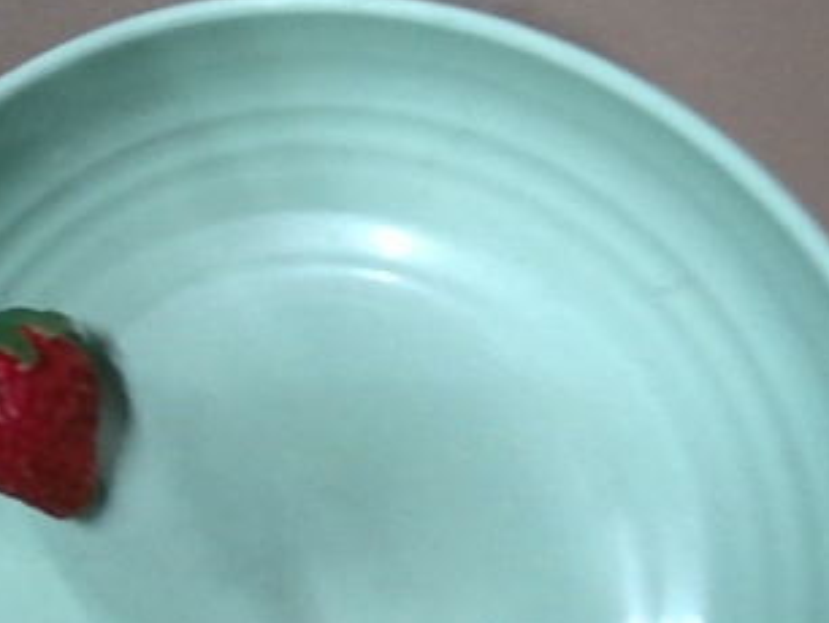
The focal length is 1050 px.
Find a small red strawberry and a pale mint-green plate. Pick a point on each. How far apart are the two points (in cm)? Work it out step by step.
Small red strawberry: at (6, 396), depth: about 17.1 cm
Pale mint-green plate: at (537, 453), depth: about 18.0 cm
Gap in the image plane: about 8.9 cm
Depth gap = 18.0 - 17.1 = 0.9 cm
Total distance = sqrt(gap in the image plane^2 + depth gap^2) = sqrt(8.9^2 + 0.9^2) = 8.9 cm
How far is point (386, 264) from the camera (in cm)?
18.0
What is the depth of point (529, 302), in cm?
17.6
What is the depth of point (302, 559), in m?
0.191
